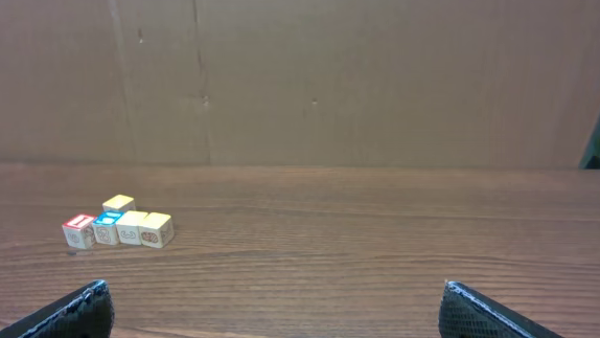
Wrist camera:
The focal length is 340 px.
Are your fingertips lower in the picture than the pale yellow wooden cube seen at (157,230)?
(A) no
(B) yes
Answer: B
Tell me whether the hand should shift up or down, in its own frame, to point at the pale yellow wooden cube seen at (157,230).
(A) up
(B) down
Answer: B
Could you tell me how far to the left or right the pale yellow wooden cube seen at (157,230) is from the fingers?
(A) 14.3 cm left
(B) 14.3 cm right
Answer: A
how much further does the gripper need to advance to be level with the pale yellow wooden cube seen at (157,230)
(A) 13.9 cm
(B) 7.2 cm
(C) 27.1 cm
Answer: C
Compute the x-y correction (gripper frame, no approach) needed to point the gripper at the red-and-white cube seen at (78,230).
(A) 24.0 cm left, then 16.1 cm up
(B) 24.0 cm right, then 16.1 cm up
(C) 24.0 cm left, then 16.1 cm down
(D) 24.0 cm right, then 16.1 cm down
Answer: C
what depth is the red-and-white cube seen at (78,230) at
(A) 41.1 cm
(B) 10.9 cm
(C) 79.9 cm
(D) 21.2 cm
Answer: A
